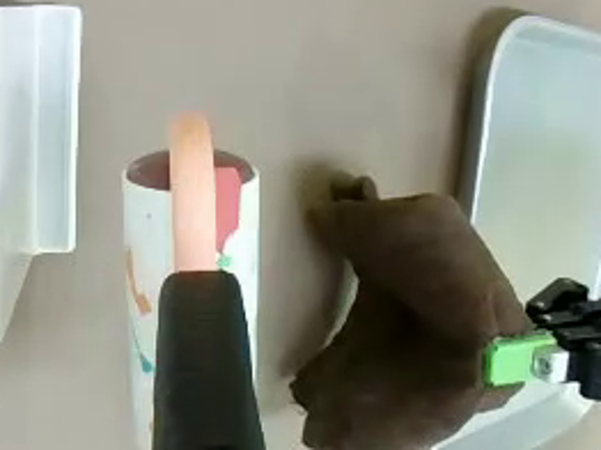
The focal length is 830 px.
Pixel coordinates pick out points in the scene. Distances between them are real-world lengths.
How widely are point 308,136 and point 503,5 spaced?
0.20 metres

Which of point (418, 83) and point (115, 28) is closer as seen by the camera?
point (115, 28)

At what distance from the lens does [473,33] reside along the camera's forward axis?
545 millimetres

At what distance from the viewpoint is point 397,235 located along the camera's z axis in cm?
41.3

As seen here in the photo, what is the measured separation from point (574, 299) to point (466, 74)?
0.588 feet

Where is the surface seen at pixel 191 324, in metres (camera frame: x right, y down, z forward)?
(-0.023, 0.021, 0.172)

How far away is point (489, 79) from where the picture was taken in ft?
1.76

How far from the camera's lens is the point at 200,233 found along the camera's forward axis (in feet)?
0.67

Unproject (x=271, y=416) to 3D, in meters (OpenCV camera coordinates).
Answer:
(-0.017, 0.116, 0.495)

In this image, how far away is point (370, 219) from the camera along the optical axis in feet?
1.39

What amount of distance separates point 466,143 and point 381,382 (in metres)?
0.20

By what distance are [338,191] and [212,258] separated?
0.28 m

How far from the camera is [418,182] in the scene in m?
0.54

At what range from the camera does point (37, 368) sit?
371mm

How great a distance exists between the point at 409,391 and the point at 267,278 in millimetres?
103

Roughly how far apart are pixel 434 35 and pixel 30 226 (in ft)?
1.02

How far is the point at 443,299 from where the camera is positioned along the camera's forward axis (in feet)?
1.33

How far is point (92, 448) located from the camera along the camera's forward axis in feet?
1.33

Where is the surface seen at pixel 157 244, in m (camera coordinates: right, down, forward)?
(-0.042, 0.005, 0.239)
